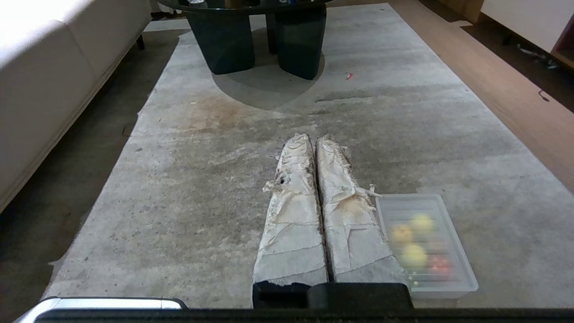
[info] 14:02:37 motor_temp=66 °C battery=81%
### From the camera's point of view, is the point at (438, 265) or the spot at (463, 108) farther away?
Probably the spot at (463, 108).

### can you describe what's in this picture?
a gripper with two worn, tape-wrapped fingers is over a grey rug, with a clear plastic container of small yellow and red items beside it and a dark table base further back.

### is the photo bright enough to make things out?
yes, it's lit well enough to see things clearly, though it's a bit dim under the furniture on the left.

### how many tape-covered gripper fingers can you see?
two

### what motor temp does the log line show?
66 °c

